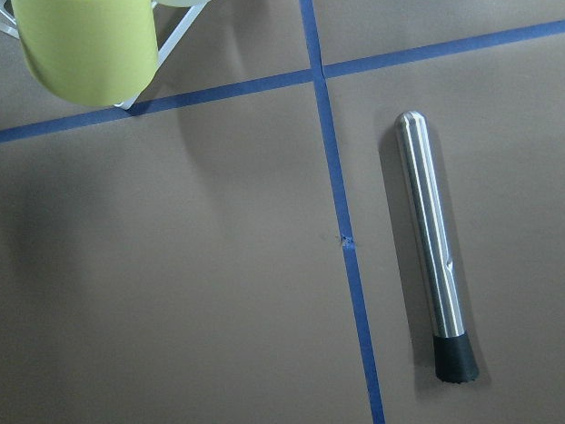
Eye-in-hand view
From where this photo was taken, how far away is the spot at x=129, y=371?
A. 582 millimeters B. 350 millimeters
B. 350 millimeters
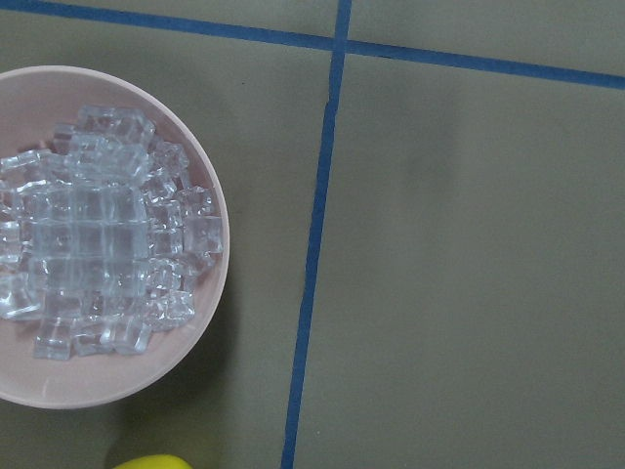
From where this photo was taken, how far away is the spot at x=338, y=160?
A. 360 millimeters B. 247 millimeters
A. 360 millimeters
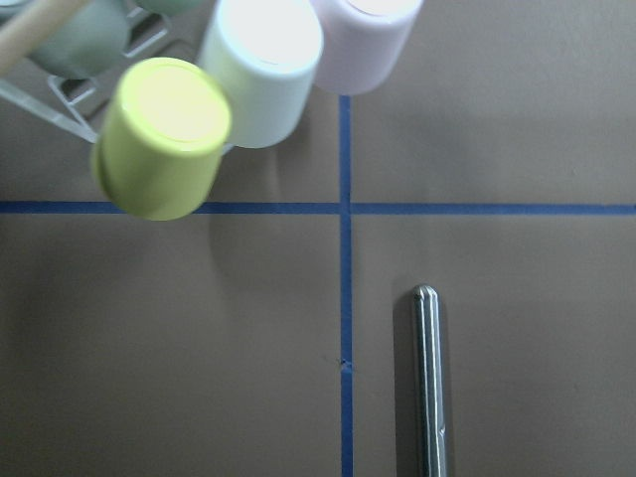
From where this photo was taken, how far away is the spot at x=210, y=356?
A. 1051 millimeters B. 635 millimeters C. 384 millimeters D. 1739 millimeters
C. 384 millimeters
